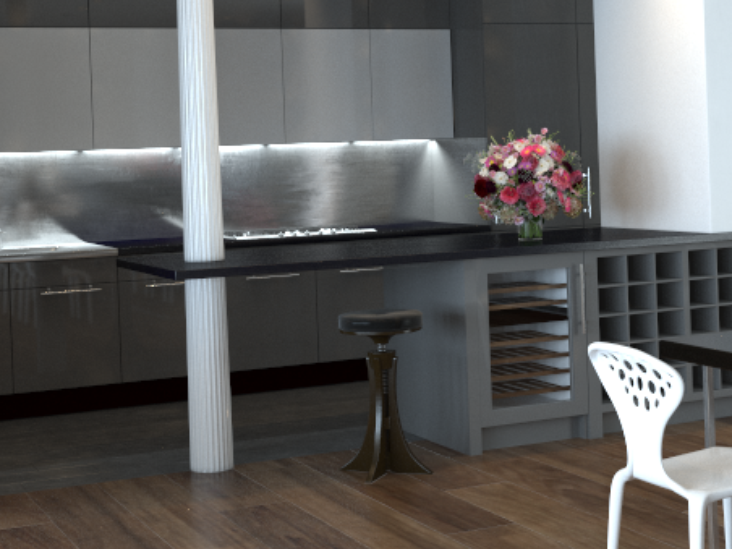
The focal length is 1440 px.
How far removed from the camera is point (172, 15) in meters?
8.59

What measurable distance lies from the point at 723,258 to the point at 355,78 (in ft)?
9.38

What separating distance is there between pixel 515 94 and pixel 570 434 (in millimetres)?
2917

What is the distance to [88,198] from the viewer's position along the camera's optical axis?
8842 mm

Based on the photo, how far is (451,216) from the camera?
957cm

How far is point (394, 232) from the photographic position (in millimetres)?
8791

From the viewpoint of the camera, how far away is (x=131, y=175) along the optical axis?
8940 millimetres

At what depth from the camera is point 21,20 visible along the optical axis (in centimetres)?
824

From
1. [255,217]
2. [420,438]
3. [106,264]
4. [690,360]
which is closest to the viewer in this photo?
[690,360]

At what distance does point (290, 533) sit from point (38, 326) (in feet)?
10.1

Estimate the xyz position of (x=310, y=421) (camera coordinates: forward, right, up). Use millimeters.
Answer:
(7589, -290, -764)

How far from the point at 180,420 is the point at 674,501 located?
10.1 feet

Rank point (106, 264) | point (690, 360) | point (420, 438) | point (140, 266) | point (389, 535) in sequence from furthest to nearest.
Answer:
point (106, 264) > point (420, 438) > point (140, 266) > point (389, 535) > point (690, 360)

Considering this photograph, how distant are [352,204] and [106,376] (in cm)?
220

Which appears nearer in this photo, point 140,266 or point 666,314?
point 140,266

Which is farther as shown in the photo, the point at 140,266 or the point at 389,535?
the point at 140,266

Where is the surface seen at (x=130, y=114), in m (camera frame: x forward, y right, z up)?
(8.53, -1.40, 0.95)

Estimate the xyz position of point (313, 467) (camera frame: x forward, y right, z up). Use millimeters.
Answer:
(6499, -233, -854)

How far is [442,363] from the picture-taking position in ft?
22.3

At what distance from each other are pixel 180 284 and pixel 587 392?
259cm

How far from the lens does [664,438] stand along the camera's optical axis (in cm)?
680

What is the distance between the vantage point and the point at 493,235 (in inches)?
295

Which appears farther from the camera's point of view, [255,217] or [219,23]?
[255,217]
